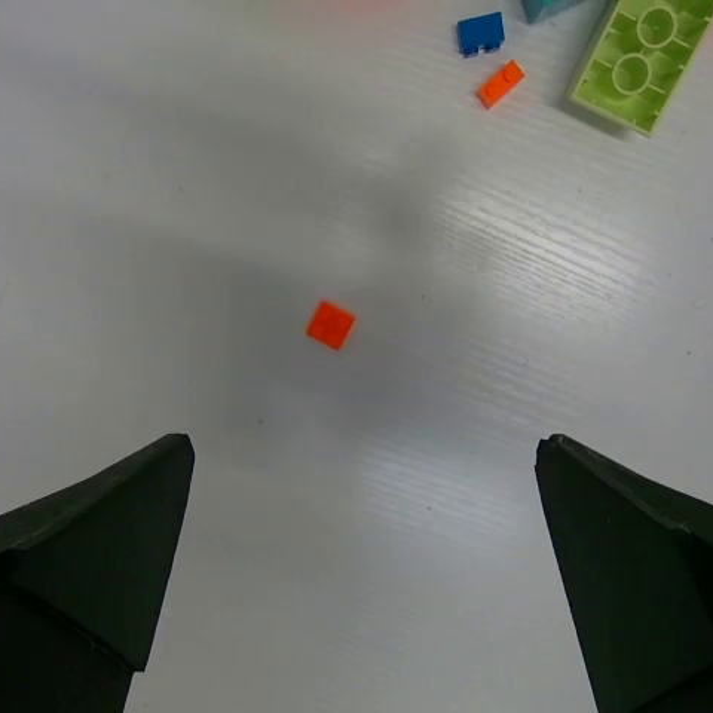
<question>In this picture, how far from the camera is the pale green plastic lego brick? Reply in plain English.</question>
<answer>Roughly 192 millimeters.</answer>
<question>Does the direction the gripper faces take it within 50 millimeters of the pale green plastic lego brick?</question>
<answer>no</answer>
